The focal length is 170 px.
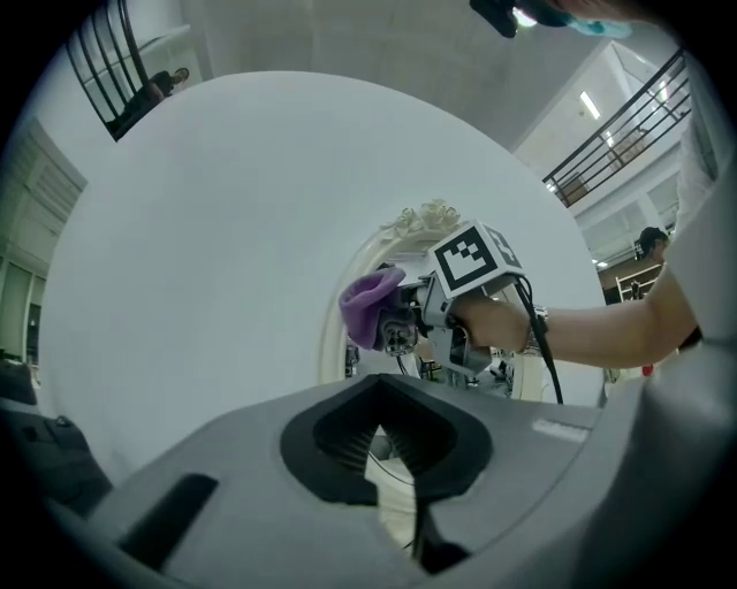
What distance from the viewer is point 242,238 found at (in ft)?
0.95

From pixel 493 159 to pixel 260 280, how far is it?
1.15 m

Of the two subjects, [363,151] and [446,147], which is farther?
[446,147]

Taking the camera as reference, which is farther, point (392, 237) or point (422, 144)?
point (422, 144)

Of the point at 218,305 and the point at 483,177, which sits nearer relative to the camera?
the point at 218,305

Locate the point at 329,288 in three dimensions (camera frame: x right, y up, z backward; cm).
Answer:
(-7.5, 0.7, -29.6)

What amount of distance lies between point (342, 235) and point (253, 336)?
0.803 ft

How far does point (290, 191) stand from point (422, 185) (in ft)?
1.12

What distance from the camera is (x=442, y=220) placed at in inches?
14.43

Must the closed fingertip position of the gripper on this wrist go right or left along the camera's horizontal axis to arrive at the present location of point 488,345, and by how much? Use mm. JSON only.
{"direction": "right", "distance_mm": 129}

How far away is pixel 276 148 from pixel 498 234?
587mm

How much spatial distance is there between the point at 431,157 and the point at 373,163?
24.6cm

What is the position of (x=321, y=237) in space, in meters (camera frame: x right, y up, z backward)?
(-0.100, 0.107, -0.324)

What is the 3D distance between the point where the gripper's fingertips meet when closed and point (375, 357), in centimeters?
22.0

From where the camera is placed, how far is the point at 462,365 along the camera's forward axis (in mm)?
179

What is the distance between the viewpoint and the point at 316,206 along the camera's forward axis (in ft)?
1.12

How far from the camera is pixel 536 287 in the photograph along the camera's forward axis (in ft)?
1.39

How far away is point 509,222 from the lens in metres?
0.49

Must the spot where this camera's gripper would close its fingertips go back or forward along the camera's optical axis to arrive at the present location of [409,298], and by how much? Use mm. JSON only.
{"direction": "forward", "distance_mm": 126}

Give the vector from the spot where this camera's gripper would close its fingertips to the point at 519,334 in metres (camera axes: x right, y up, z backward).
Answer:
(0.148, 0.008, -0.041)

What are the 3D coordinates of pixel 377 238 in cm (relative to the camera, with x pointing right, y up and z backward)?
(0.7, 10.4, -32.9)

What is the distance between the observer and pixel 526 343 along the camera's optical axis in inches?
5.79

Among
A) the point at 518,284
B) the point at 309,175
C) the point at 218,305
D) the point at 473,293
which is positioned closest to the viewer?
the point at 518,284

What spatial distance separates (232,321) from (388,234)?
329 mm

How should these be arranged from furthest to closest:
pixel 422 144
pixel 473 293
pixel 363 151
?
pixel 422 144 → pixel 363 151 → pixel 473 293

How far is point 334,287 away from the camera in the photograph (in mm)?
296

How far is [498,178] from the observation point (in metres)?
0.59
